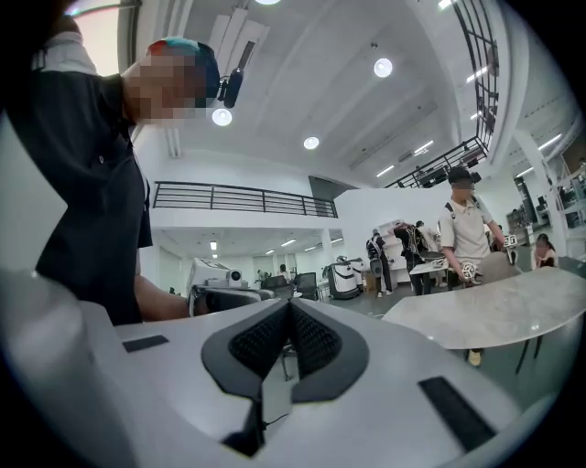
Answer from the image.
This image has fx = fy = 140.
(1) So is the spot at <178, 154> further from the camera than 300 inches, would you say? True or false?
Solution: False.
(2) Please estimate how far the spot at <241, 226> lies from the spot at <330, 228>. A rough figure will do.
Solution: I get 311 centimetres.
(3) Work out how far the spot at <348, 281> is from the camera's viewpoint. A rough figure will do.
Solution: I'd estimate 367 centimetres.
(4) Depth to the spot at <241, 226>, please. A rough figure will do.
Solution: Close to 355 centimetres.
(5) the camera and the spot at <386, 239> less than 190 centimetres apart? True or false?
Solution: False.
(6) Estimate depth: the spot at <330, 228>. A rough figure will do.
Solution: I'd estimate 496 centimetres.
